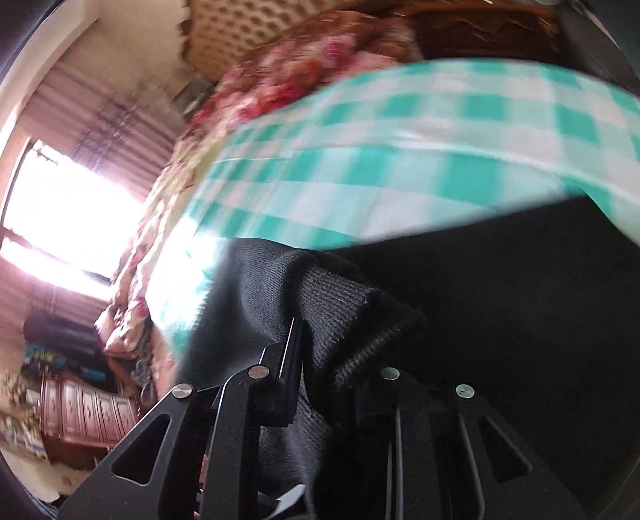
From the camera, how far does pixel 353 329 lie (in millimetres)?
93

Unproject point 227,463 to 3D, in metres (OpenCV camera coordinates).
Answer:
(-0.021, 0.045, 0.039)

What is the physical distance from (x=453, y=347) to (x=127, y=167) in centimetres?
293.1

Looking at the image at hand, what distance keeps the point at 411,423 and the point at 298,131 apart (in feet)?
1.605

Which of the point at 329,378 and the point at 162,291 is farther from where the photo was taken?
the point at 162,291

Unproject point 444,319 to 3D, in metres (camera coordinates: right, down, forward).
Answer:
(0.075, 0.033, 0.134)

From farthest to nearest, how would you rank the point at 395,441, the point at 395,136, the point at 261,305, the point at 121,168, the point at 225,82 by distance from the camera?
1. the point at 121,168
2. the point at 225,82
3. the point at 395,136
4. the point at 261,305
5. the point at 395,441

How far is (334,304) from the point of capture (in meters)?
0.103

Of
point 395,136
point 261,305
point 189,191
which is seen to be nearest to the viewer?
point 261,305

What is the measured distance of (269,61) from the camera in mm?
925

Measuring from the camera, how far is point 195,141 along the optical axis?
110.6 cm

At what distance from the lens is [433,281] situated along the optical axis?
0.147 m

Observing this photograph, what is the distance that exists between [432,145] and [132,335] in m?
1.154

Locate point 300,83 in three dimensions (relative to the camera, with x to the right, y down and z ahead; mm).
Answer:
(-71, -600, 647)

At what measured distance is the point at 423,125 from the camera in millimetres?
233

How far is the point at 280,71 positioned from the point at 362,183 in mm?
850

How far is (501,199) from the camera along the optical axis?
0.513ft

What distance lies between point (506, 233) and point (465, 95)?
0.215m

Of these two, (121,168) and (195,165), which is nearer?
(195,165)

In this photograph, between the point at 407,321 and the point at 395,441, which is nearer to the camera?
the point at 395,441

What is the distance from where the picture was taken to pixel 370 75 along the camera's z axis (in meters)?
0.345

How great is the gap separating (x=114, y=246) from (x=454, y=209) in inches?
122.57

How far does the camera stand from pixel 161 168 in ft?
6.892
